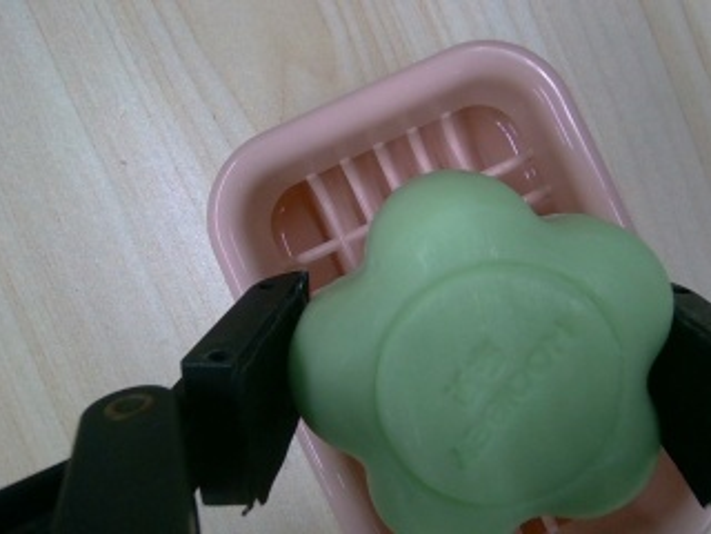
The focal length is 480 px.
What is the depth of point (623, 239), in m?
0.075
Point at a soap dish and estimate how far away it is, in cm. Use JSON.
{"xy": [474, 112], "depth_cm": 11.3}
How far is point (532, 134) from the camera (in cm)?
10.6
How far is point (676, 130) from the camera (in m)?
0.135
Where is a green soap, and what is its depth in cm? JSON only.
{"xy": [474, 350], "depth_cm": 6.7}
